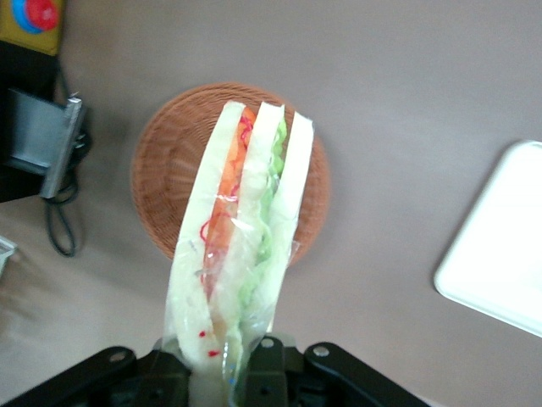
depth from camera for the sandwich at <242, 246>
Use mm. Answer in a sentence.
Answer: The estimated depth of the sandwich at <242, 246> from the camera is 142 mm.
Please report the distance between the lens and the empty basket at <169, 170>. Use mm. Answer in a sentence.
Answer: Along the camera's viewing axis, the empty basket at <169, 170> is 526 mm out.
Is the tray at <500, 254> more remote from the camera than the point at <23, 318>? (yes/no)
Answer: no
